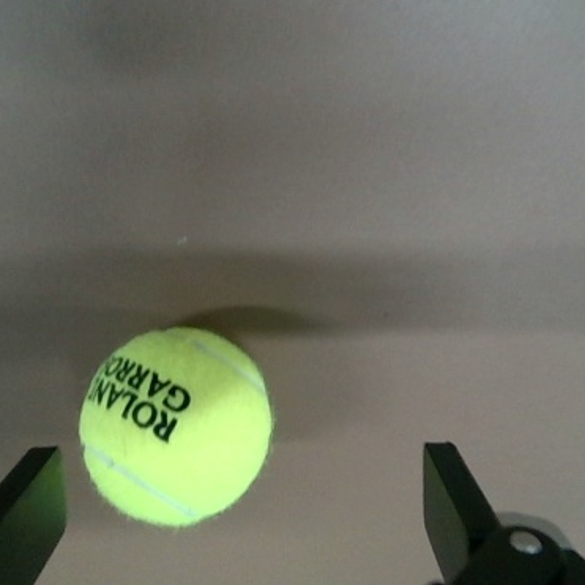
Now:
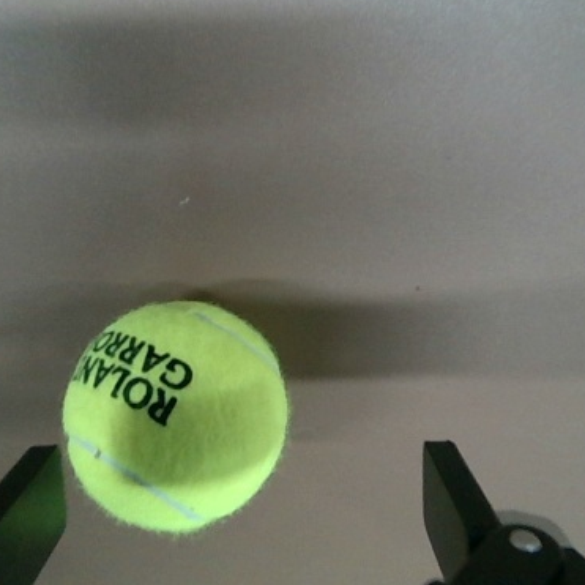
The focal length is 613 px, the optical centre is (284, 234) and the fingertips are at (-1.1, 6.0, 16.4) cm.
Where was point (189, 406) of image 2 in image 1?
[187, 426]
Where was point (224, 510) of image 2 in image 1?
[216, 508]
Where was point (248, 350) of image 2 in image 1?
[237, 375]
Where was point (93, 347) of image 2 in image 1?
[105, 371]
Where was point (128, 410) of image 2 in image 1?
[136, 429]
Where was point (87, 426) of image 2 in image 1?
[101, 440]
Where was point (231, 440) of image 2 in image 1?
[222, 453]
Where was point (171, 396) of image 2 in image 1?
[172, 417]
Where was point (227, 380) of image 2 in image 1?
[219, 403]
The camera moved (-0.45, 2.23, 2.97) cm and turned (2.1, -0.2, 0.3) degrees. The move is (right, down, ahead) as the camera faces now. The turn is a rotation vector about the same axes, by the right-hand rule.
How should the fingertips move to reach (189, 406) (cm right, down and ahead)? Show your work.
Same point in image 1: (187, 426)
Lens distortion: small
Without the rotation = (187, 426) rotated by (-2.1, 0.2, -0.3) degrees = (189, 451)
Parallax in y = 451 - 406 = 45 px
Pixels from centre = 451 - 234 = 217 px
Depth = (focal length * move down - pixels from centre * move ahead) / parallax = (613 * 2.23 - 217 * 2.97) / 45 = (1366.99 - 644.49) / 45 = 722.5 / 45 = 16.1 cm
Right of the camera = (x - centre x) * depth / focal length = (189 - 284) * 16.1 / 613 = -2.5 cm
Down from the camera = (y - centre y) * depth / focal length = (406 - 234) * 16.1 / 613 = 4.5 cm
From the fingertips = (right, down, depth) - fingertips = (-2.5, 4.5, 16.1) - (-1.1, 6.0, 16.4) = (-1.4, -1.5, -0.3) cm
Between the fingers? maybe
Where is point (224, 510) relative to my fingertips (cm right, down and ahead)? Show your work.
Same point in image 1: (216, 508)
Lens distortion: small
Without the rotation = (216, 508) rotated by (-2.1, 0.2, -0.3) degrees = (219, 536)
Parallax in y = 536 - 510 = 26 px
Pixels from centre = 536 - 234 = 302 px
Depth = (focal length * move down - pixels from centre * move ahead) / parallax = (613 * 2.23 - 302 * 2.97) / 26 = (1366.99 - 896.94) / 26 = 470.05 / 26 = 18.1 cm
Right of the camera = (x - centre x) * depth / focal length = (224 - 284) * 18.1 / 613 = -1.8 cm
Down from the camera = (y - centre y) * depth / focal length = (510 - 234) * 18.1 / 613 = 8.1 cm
From the fingertips = (right, down, depth) - fingertips = (-1.8, 8.1, 18.1) - (-1.1, 6.0, 16.4) = (-0.7, 2.1, 1.7) cm
Between the fingers? no
